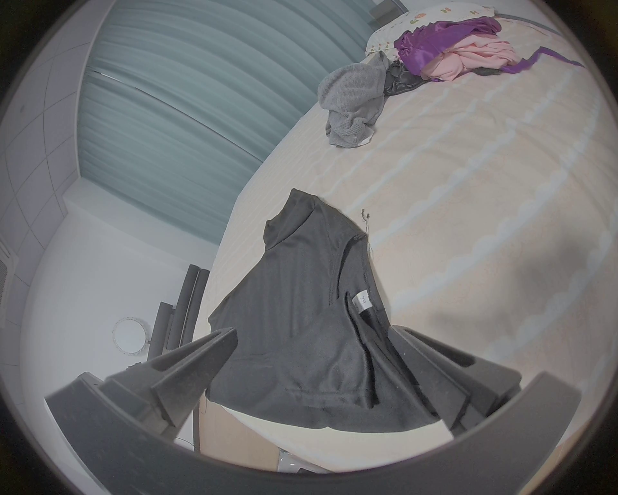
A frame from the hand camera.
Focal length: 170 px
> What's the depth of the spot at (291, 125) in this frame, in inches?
49.2 in.
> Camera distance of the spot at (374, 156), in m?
0.250 m.
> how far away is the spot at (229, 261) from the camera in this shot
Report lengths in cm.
68.1 cm.
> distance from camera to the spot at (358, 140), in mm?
281 mm.
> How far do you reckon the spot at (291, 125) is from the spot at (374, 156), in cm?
137.5 cm.
